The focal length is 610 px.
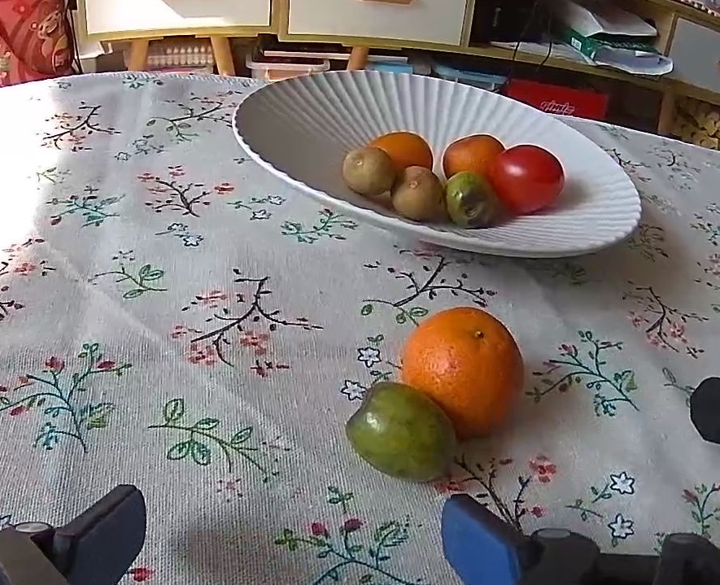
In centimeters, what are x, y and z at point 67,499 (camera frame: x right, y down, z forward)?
(-8.5, 6.0, 15.5)

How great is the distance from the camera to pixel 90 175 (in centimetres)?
31.1

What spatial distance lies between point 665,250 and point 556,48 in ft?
3.580

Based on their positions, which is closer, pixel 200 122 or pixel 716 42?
pixel 200 122

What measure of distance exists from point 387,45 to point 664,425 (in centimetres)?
111.9

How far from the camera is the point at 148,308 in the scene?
0.226 m

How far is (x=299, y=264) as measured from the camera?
0.857 ft

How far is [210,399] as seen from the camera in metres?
0.195

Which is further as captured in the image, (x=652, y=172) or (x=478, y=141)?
(x=652, y=172)

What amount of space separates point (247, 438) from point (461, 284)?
125 mm

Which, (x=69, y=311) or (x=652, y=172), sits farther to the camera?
(x=652, y=172)

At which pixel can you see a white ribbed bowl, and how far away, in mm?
(303,128), 324 mm

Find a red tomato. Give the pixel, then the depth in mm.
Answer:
[525, 177], 291 mm

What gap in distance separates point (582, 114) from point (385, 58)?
517 millimetres

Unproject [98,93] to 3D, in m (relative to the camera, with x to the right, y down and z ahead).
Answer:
(-0.178, -0.144, 0.382)

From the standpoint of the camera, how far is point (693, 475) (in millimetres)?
193

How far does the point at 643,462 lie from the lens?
0.196 m

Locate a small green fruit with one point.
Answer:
(399, 430)

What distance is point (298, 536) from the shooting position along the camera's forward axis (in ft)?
0.528

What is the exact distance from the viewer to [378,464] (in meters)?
0.174
